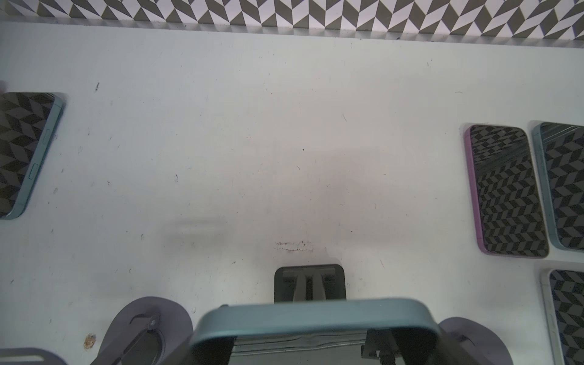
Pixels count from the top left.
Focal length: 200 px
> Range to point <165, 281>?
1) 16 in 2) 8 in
2)
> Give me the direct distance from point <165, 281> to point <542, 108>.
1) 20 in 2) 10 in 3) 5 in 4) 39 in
1)
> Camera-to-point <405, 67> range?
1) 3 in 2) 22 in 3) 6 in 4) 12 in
4)
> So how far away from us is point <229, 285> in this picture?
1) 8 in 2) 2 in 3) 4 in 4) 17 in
1)
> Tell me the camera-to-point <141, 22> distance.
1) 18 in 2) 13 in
2)
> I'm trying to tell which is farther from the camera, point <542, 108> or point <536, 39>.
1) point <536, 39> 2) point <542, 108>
1)
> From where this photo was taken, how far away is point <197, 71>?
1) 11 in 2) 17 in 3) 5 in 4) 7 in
1)
